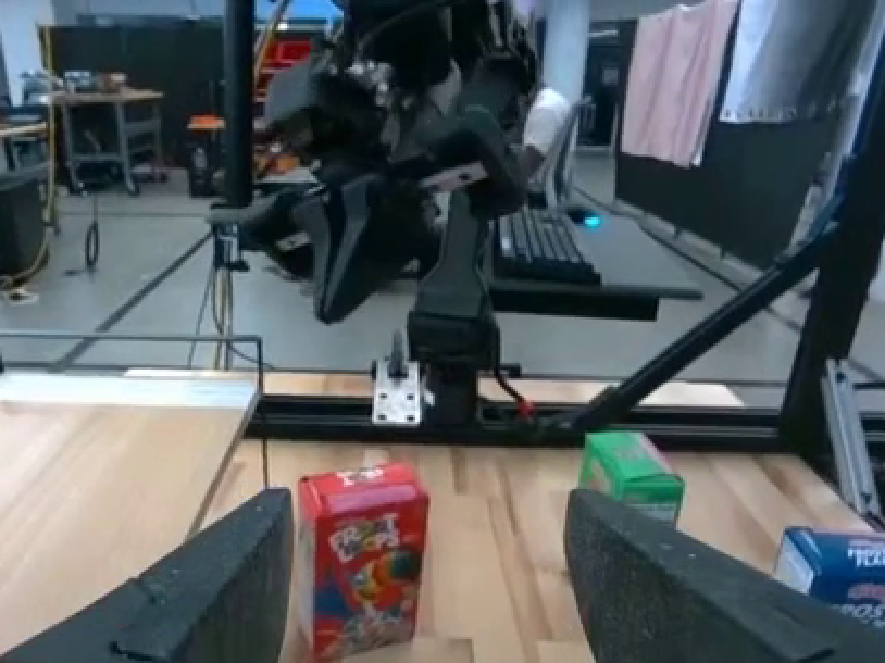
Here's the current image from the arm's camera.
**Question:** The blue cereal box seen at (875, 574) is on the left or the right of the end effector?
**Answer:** Right

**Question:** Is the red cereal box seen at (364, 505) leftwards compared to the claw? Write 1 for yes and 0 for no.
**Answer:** 1

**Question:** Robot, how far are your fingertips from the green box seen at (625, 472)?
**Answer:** Approximately 37.8 cm

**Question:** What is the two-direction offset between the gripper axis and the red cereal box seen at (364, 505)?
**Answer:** 1.3 cm to the left and 14.7 cm down

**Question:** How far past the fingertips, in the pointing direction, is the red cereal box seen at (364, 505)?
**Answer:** Approximately 27.2 cm

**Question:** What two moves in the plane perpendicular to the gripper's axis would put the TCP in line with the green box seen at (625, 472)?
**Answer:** 15.5 cm to the right and 14.6 cm down

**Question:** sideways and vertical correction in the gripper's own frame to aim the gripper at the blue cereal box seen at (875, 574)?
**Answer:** 25.4 cm to the right and 15.7 cm down

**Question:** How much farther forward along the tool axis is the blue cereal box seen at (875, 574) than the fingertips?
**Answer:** Approximately 21.4 cm

